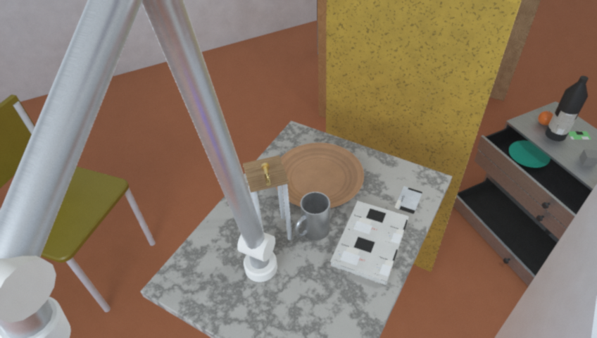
Q1. How far into the scene is the bolt @ x=265, y=169, counting from the camera? Give it in cm.
A1. 100 cm

Q2. The card @ x=408, y=200 is how far from the camera? Give it in cm.
A2. 122 cm

Q3. Of the surface at x=415, y=303 and the book @ x=370, y=242, which has the smaller depth?
A3. the book @ x=370, y=242

Q4. Estimate how far from the lens the mug @ x=314, y=222 is. Give it in cm.
A4. 109 cm

